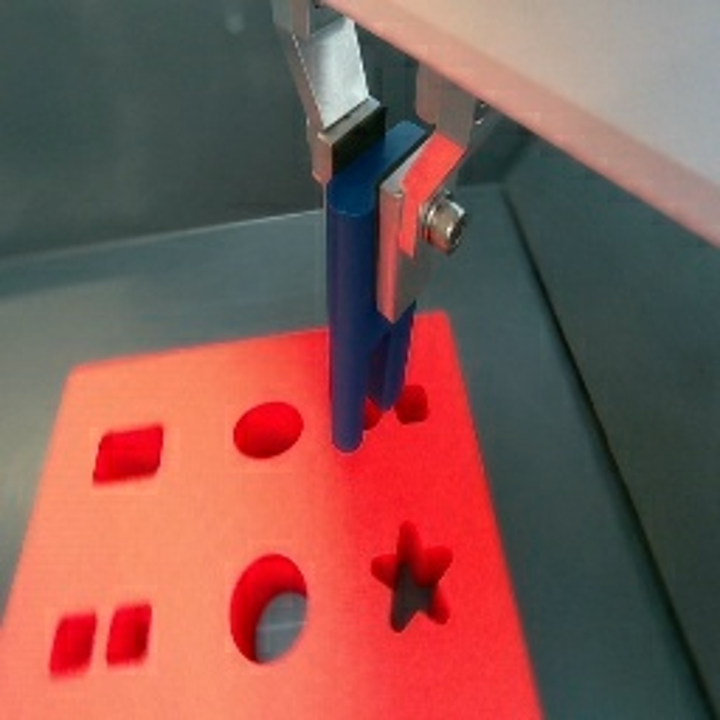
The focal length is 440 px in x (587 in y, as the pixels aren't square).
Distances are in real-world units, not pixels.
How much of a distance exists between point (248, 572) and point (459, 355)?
182mm

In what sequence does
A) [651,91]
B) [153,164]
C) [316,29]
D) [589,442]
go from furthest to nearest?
[153,164], [589,442], [316,29], [651,91]

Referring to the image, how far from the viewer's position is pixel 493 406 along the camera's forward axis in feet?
0.96

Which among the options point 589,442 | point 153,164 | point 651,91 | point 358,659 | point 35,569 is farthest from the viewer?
point 153,164

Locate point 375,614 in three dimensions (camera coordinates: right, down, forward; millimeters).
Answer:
(10, 84, 192)

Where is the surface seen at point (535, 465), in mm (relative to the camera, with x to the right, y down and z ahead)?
(115, 50, 273)

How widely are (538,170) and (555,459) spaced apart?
18.8cm

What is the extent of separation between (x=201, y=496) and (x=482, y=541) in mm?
138

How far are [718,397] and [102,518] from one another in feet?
1.05

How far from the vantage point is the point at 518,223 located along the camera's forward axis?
0.37m

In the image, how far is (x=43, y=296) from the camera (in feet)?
1.18

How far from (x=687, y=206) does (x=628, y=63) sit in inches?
0.69

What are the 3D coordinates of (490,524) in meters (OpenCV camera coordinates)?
(0.066, 0.059, 0.208)

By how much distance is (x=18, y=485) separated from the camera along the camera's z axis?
0.924 feet

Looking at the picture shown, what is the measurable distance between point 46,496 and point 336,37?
0.22 meters

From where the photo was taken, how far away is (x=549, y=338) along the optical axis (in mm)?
317

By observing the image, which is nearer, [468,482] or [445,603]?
[445,603]

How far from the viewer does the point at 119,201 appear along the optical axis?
365 mm

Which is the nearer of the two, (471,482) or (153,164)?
(471,482)

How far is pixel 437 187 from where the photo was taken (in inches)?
4.33

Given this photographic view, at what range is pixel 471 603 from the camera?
0.630ft

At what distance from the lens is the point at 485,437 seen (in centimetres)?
28.3
